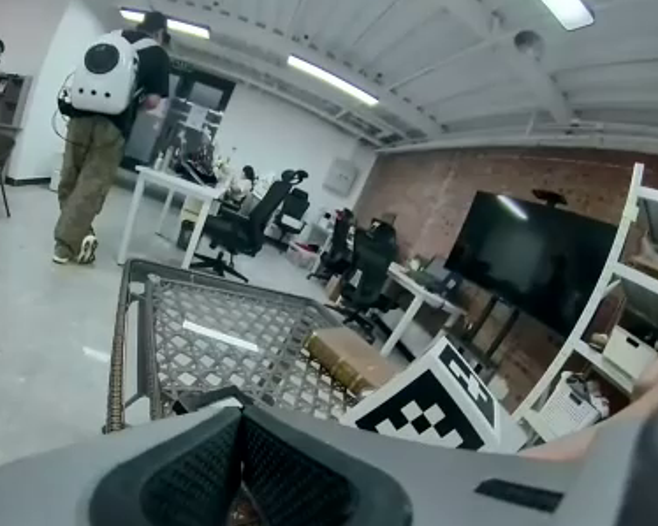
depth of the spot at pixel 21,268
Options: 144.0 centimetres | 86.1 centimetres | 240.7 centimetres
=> 86.1 centimetres
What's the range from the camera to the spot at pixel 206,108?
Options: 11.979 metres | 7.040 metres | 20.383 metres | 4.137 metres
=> 4.137 metres
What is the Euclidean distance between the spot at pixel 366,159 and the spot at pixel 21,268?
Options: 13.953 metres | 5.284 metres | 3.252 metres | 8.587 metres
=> 5.284 metres
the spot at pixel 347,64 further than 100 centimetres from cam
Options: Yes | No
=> Yes
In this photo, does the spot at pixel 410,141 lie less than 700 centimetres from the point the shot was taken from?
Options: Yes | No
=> Yes
